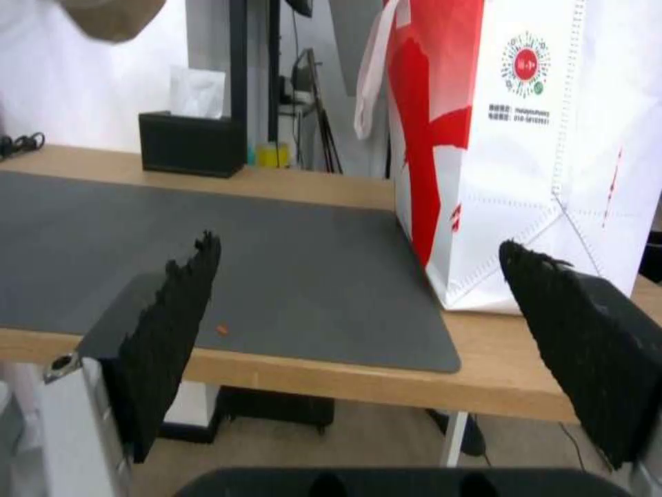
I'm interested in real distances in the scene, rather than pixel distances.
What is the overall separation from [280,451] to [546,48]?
123.6cm

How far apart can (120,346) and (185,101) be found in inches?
31.96

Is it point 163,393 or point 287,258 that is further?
point 287,258

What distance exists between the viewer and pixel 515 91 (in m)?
0.310

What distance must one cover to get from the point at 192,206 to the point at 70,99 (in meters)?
0.595

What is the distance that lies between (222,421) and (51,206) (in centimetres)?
96.6

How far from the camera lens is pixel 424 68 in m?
0.344

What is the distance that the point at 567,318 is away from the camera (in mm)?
95

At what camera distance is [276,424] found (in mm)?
1337

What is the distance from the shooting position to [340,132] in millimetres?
2984

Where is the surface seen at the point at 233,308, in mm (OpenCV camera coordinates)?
(-104, 47, 352)

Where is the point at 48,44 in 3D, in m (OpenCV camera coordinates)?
(-0.729, -0.393, 0.854)

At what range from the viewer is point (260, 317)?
0.342 meters

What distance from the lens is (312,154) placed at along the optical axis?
2.809 metres

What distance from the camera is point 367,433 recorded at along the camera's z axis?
52.49 inches

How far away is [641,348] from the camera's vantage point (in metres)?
0.075

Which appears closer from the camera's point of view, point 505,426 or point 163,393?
point 163,393

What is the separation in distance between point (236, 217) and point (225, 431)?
958mm

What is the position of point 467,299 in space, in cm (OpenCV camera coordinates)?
(14.3, 4.1, 35.7)

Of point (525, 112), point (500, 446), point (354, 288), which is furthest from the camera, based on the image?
point (500, 446)

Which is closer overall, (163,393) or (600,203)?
(163,393)

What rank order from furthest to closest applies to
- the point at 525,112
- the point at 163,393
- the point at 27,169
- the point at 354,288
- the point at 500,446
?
the point at 500,446
the point at 27,169
the point at 354,288
the point at 525,112
the point at 163,393

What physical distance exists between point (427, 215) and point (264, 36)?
45.46 inches
